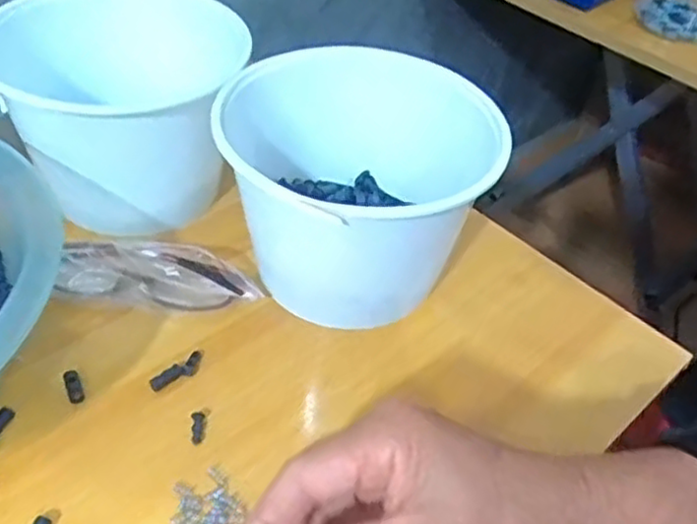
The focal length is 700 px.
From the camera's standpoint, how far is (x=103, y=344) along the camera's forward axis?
1.328ft

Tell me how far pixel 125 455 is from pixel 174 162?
17.4 cm

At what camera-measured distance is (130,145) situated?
0.409m

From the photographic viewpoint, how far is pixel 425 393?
40.7cm

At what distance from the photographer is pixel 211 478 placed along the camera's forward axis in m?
0.354

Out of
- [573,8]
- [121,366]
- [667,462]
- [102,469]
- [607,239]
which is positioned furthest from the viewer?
[607,239]

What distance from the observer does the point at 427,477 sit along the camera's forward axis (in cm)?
24.5

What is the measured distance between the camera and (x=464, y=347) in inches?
17.19

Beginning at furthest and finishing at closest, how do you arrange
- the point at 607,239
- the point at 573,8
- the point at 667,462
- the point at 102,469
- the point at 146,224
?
the point at 607,239 → the point at 573,8 → the point at 146,224 → the point at 102,469 → the point at 667,462

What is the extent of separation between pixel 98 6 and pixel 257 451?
31.3cm

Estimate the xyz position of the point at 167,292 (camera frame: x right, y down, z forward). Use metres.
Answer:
(-0.109, 0.018, 0.426)

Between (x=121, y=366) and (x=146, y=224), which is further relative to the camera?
(x=146, y=224)

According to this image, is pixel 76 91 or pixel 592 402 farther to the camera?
pixel 76 91

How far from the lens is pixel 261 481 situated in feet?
1.167

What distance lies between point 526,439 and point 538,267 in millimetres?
137

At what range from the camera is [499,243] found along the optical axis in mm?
504

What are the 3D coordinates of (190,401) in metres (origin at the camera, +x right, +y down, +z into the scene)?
(-0.086, 0.076, 0.383)

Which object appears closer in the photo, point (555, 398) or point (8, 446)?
point (8, 446)

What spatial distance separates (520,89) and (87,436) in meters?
1.075

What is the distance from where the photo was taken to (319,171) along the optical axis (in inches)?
19.72

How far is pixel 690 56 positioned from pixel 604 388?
18.02 inches

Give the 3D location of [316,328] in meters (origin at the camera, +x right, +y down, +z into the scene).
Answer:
(-0.020, 0.041, 0.432)

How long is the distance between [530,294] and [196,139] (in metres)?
0.241
